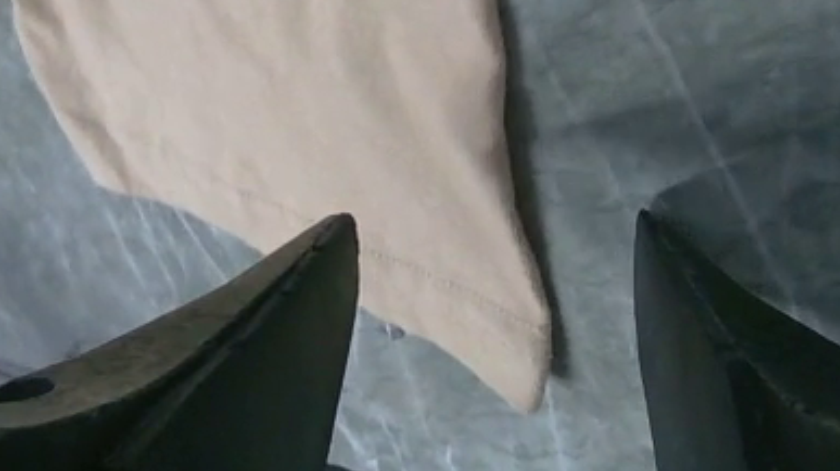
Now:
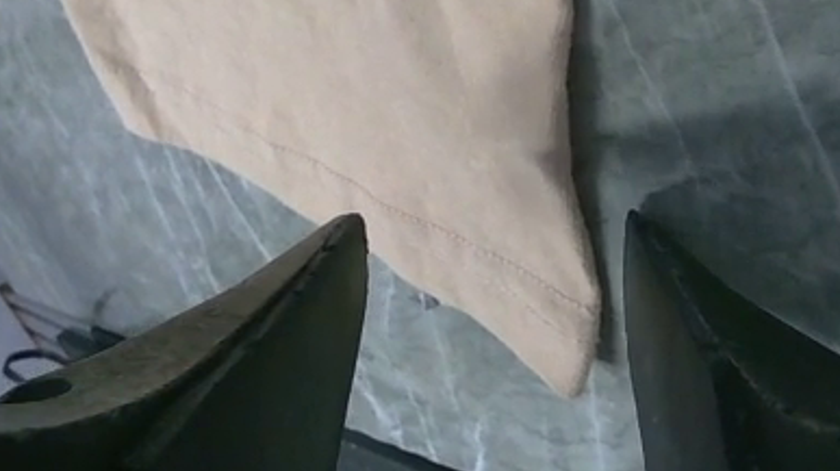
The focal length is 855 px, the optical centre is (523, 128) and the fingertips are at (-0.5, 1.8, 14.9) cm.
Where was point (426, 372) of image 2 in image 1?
[397, 401]
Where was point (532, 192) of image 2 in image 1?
[482, 223]
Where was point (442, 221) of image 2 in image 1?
[401, 255]
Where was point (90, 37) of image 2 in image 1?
[57, 97]
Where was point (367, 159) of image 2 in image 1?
[329, 201]
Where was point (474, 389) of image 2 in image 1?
[443, 414]
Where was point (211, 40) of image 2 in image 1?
[176, 96]
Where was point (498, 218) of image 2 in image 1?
[453, 248]
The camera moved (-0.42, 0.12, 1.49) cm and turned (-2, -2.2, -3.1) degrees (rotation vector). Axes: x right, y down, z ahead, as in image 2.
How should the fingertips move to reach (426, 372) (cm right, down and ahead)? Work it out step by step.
In image 1: (397, 401)
Lens distortion: small, but there's too little parallax to triangulate reliably
Depth ≈ 24.2 cm
Right of the camera = (x - centre x) · depth / focal length = (426 - 523) · 24.2 / 855 = -2.7 cm
Down from the camera = (y - centre y) · depth / focal length = (372 - 128) · 24.2 / 855 = 6.9 cm
From the fingertips = (right, down, depth) - fingertips = (-2.7, 6.9, 24.2) - (-0.5, 1.8, 14.9) = (-2.2, 5.1, 9.3) cm
Is that point where the fingertips would close? no
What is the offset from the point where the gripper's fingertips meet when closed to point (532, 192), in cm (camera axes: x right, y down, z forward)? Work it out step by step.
In image 1: (482, 223)
Lens distortion: small
Without the rotation = (482, 223) rotated by (2, 2.2, 3.1) degrees = (511, 191)
Parallax in x = 511 - 532 = -21 px
Pixels from centre = 511 - 523 = -12 px
Depth = (focal length · move right - pixels from centre · move ahead) / parallax = (855 · (-0.42) - (-12) · 1.49) / (-21) = (-359.1 - (-17.88)) / (-21) = -341.22 / (-21) = 16.2 cm
Right of the camera = (x - centre x) · depth / focal length = (532 - 523) · 16.2 / 855 = 0.2 cm
Down from the camera = (y - centre y) · depth / focal length = (192 - 128) · 16.2 / 855 = 1.2 cm
From the fingertips = (right, down, depth) - fingertips = (0.2, 1.2, 16.2) - (-0.5, 1.8, 14.9) = (0.7, -0.6, 1.3) cm
Is that point where the fingertips would close? maybe
